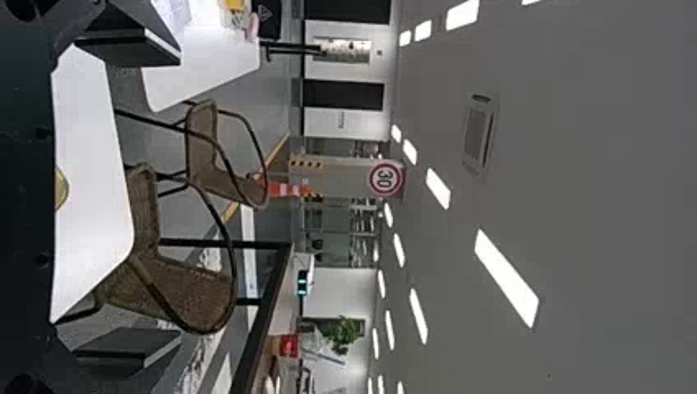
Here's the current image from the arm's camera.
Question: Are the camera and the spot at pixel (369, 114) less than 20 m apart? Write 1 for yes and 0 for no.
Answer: 1

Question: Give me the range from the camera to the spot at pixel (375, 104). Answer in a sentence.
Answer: The distance from the camera to the spot at pixel (375, 104) is 8.85 m.

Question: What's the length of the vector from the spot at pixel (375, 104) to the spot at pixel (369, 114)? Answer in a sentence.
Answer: The actual distance between the spot at pixel (375, 104) and the spot at pixel (369, 114) is close to 0.29 m.

